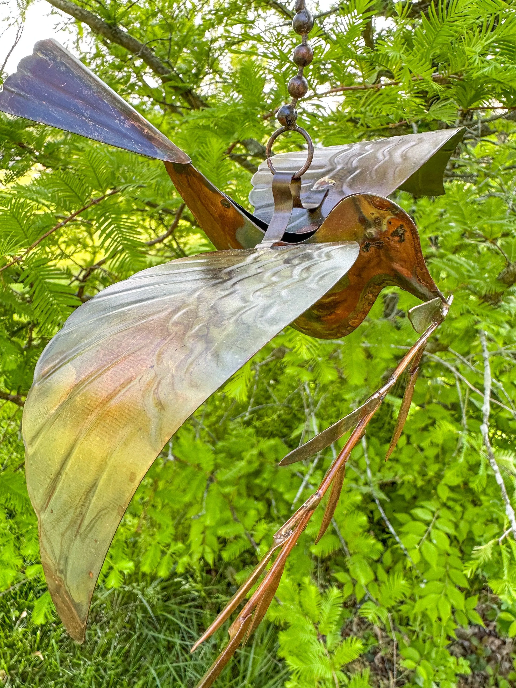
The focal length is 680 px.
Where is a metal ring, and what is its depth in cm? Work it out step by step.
Pixel: (306, 140)
Endpoints: (269, 139), (312, 159)
Size in pixels = √((312 − 269)² + (159 − 139)²) = 47 px
Physical size ≈ 2.4 cm
Depth = focal length × physical size / size in pixels = 680 × 2.4 / 47 = 34.7 cm
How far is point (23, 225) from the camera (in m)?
0.506
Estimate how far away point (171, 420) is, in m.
0.204
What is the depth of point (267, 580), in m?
0.228
